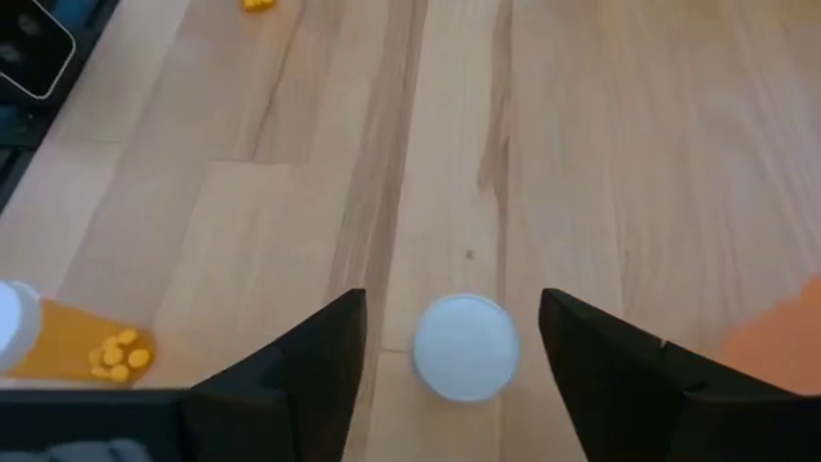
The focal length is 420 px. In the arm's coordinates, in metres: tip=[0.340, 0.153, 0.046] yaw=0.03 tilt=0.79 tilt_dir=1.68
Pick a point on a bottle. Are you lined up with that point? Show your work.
Bottle: pixel (64, 344)
Going straight down, the gripper lands at: (452, 303)
Error right in the picture ≈ -0.118 m
Error up in the picture ≈ -0.008 m
Picture right, in the arm's axes = (cos(yaw), sin(yaw)) = (cos(0.03), sin(0.03)) = (1.000, 0.030)
Picture up, in the arm's axes = (-sin(yaw), cos(yaw)) = (-0.030, 1.000)
Move = error right × picture right + error up × picture up = -0.118 × (1.000, 0.030) + (-0.008) × (-0.030, 1.000) = (-0.118, -0.012) m
New position = tip + move = (0.340, 0.153) + (-0.118, -0.012) = (0.222, 0.141) m
Distance to move = √((-0.118)² + (-0.012)²) = 0.119 m
Lined up (within 0.02 m)? 0.119 ≥ 0.02, so no
